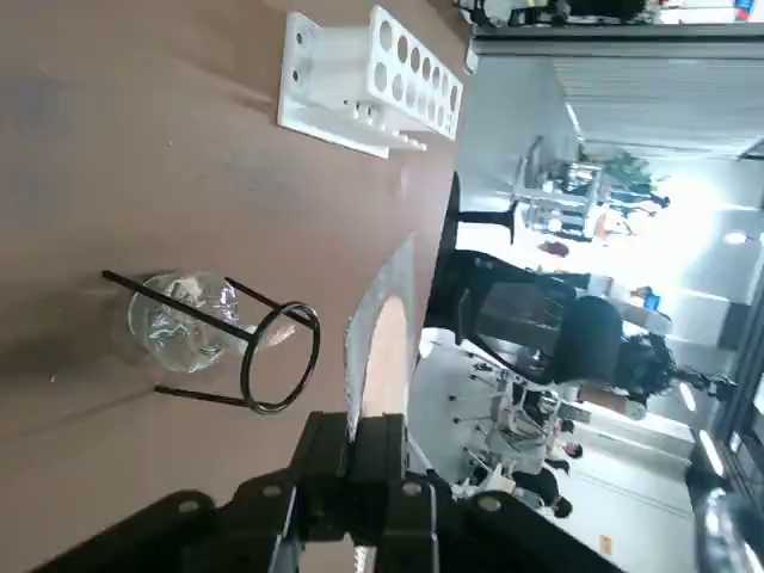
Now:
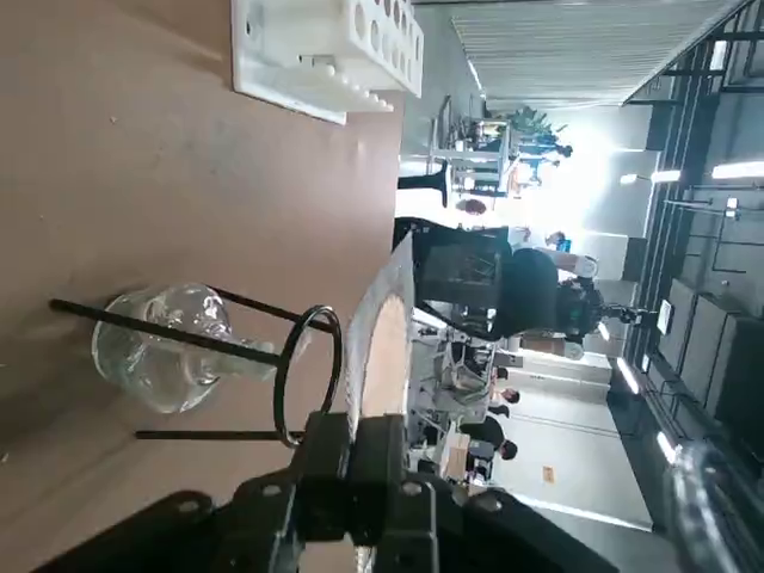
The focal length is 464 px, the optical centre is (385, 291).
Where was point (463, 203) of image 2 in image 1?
[546, 244]
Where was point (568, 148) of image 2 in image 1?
[666, 199]
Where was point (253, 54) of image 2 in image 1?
[299, 97]
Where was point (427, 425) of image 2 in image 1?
[479, 466]
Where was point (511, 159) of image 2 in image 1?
[599, 205]
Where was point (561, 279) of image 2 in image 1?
[629, 333]
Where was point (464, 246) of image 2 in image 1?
[528, 286]
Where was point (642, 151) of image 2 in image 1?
[755, 209]
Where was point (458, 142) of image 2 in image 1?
[547, 183]
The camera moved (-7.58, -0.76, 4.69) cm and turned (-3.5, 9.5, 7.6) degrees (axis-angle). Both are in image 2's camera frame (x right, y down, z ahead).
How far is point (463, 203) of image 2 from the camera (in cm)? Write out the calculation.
In image 1: (546, 244)
Lens distortion: small
Without the rotation = (546, 244) rotated by (3.5, -9.5, -7.6) degrees = (456, 202)
Disparity in x = 456 - 463 = -7 px, too small to triangulate
Depth by eye: about 619.7 cm
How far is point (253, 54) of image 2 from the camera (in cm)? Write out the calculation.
In image 1: (299, 97)
Lens distortion: small
Without the rotation = (299, 97) rotated by (3.5, -9.5, -7.6) degrees = (183, 71)
Disparity in x = 183 - 253 = -70 px
Pixels from centre = 183 - 385 = -202 px
Depth = (focal length * move right - pixels from centre * move ahead) / disparity = (464 * (-7.58) - (-202) * 4.69) / (-70) = (-3517.12 - (-947.38)) / (-70) = -2569.74 / (-70) = 36.7 cm
